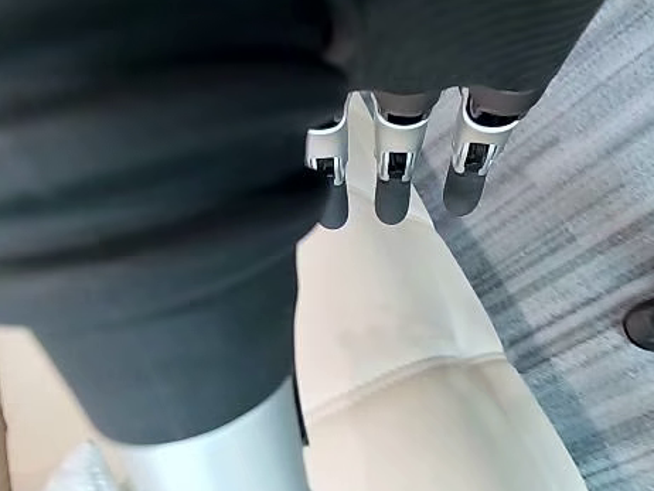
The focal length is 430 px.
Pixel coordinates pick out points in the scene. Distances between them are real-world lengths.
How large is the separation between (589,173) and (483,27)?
0.577 meters

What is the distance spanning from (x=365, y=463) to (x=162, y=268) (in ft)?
0.901

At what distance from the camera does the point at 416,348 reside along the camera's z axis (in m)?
0.332

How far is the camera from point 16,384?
60.6 cm

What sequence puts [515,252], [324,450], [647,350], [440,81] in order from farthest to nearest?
[515,252] → [647,350] → [324,450] → [440,81]

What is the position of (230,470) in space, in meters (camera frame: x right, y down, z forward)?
(-0.014, 0.033, 0.063)

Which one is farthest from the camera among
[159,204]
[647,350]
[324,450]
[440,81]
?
[647,350]

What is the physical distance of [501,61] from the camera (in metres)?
0.080

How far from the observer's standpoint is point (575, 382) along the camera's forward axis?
535mm

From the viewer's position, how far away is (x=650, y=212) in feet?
1.642

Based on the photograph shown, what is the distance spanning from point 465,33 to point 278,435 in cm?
7.2

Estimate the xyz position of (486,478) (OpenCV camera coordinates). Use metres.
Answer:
(0.112, 0.165, 0.292)

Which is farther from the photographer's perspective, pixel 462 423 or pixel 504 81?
pixel 462 423

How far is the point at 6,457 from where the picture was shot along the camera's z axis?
24.13 inches

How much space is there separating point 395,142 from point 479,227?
517mm

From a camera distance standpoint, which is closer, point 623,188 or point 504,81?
point 504,81

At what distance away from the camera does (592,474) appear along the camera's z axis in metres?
0.519

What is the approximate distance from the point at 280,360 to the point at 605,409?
0.605 meters

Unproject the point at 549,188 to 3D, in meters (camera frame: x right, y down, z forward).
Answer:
(0.309, -0.078, 0.572)

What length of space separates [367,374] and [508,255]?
381 millimetres

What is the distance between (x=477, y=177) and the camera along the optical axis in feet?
0.532

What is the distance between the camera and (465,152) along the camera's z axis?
149 millimetres
